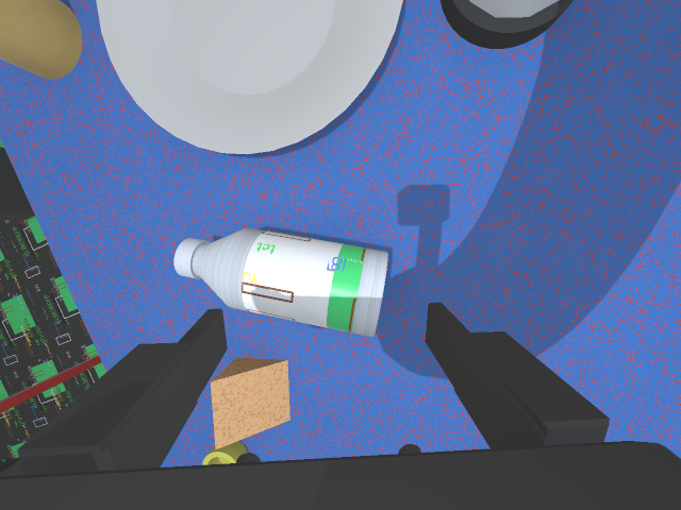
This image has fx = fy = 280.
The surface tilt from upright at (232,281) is 85 degrees.
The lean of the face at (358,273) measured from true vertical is 57 degrees.
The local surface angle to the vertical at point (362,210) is 90 degrees.
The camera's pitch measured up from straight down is 10 degrees.
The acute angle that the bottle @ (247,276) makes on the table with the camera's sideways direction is 9 degrees.
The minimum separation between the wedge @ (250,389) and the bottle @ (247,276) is 5.7 centimeters.
